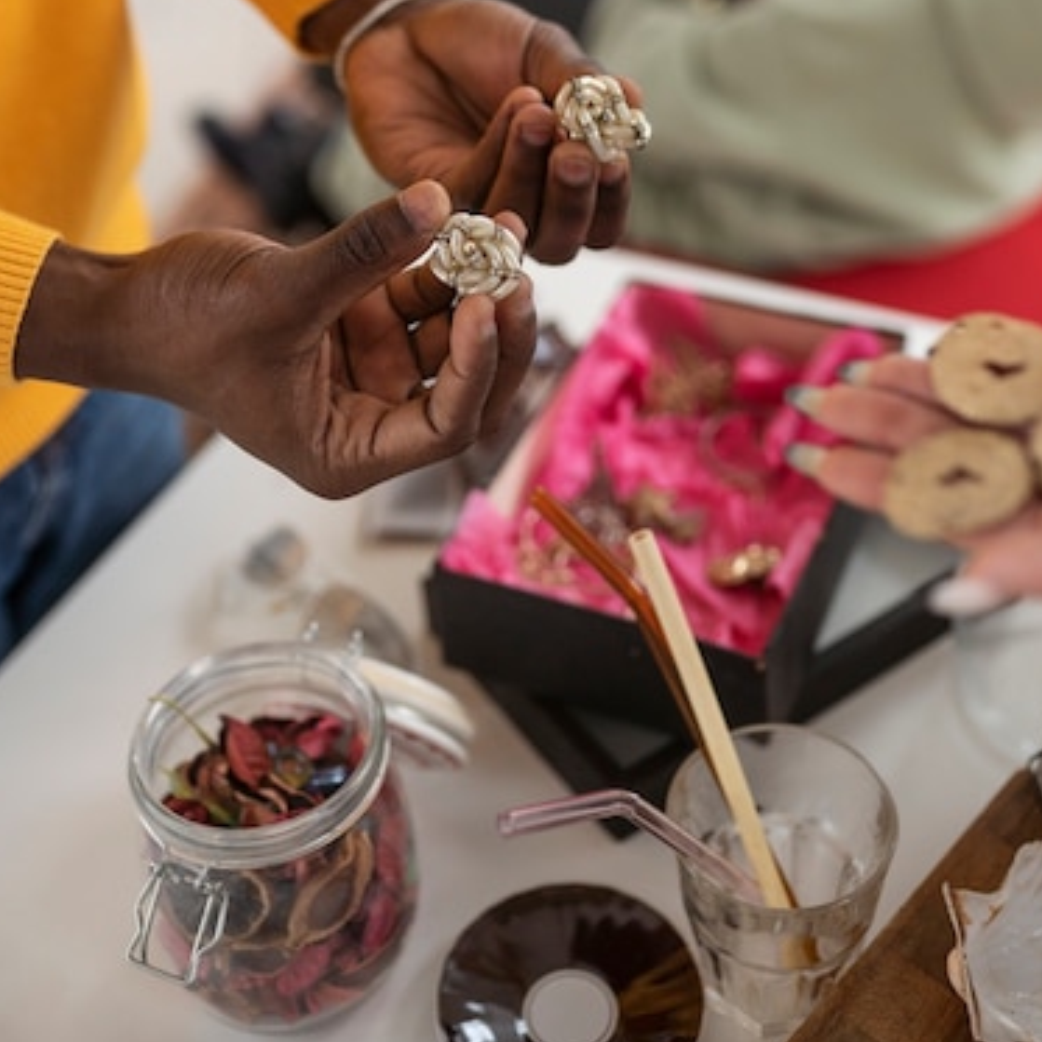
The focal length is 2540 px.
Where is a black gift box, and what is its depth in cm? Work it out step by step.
Location: (615, 652)
Endpoints: (493, 691), (917, 333)
Size in pixels = √((917 - 493)² + (691 - 333)²) = 555 px
Physical size ≈ 22.3 cm
Distance from the camera = focal length · physical size / size in pixels = 2540 · 22.3 / 555 = 102.1 cm
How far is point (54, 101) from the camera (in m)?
1.079
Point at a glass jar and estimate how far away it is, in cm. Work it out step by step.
Location: (286, 870)
Endpoints: (266, 643), (280, 1029)
Size in pixels = √((280 - 266)² + (1029 - 643)²) = 386 px
Physical size ≈ 13.9 cm
Distance from the camera = focal length · physical size / size in pixels = 2540 · 13.9 / 386 = 91.5 cm
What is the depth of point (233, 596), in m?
1.110
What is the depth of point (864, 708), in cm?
105.4
